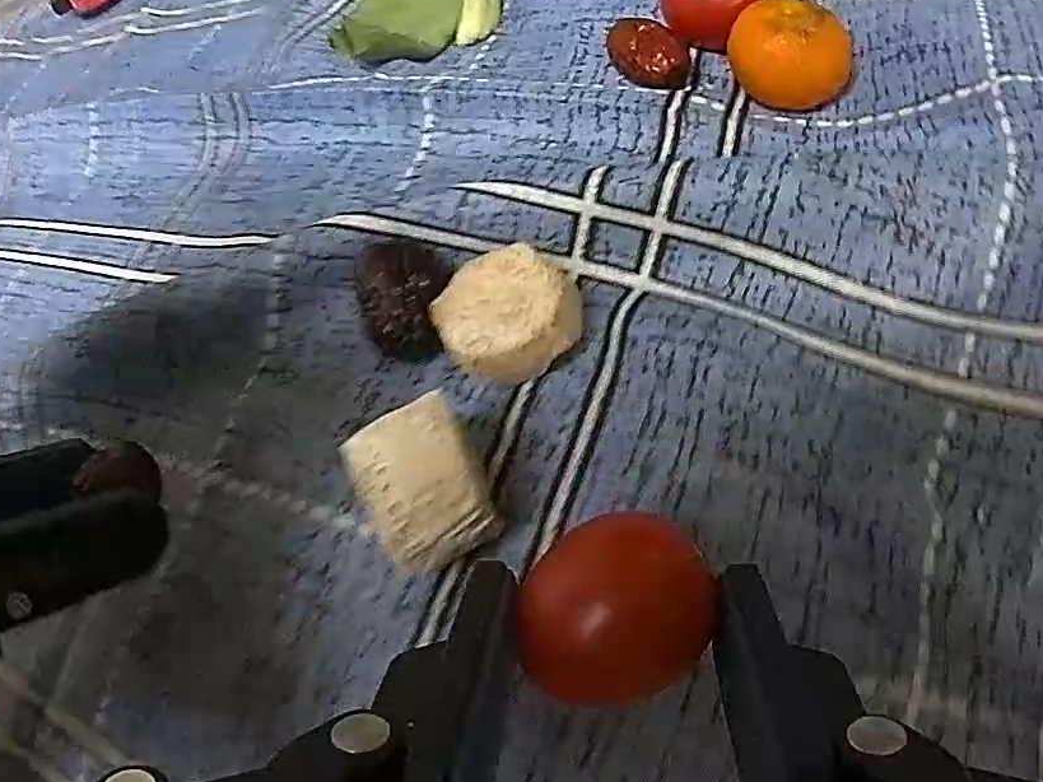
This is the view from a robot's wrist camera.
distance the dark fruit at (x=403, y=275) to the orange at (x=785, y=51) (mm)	109
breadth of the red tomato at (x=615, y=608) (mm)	29
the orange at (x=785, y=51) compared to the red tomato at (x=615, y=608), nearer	red tomato
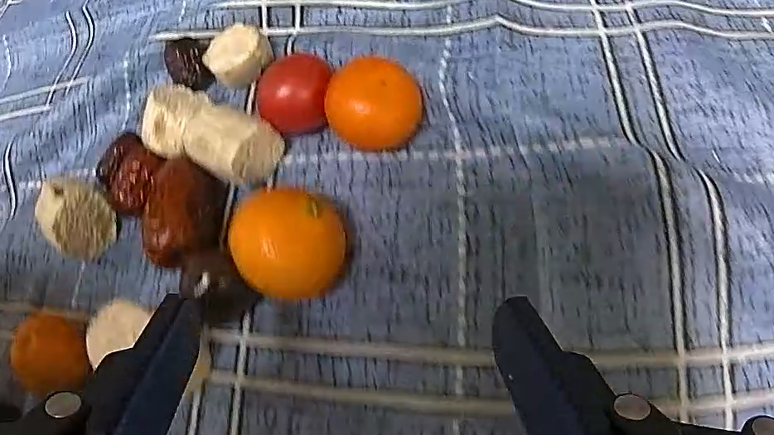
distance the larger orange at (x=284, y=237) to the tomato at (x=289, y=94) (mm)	60
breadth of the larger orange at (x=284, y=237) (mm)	36
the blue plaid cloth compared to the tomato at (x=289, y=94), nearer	blue plaid cloth
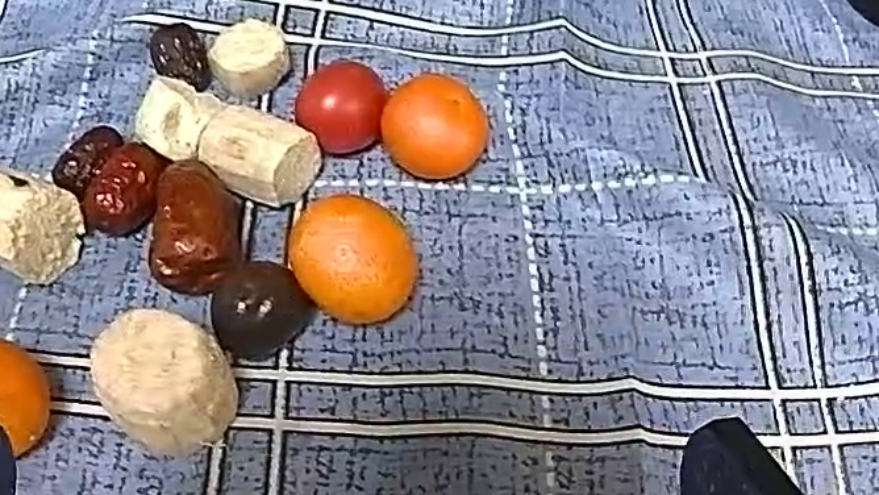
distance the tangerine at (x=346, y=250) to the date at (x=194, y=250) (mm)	44
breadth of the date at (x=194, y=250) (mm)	24
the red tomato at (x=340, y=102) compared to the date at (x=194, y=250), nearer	date
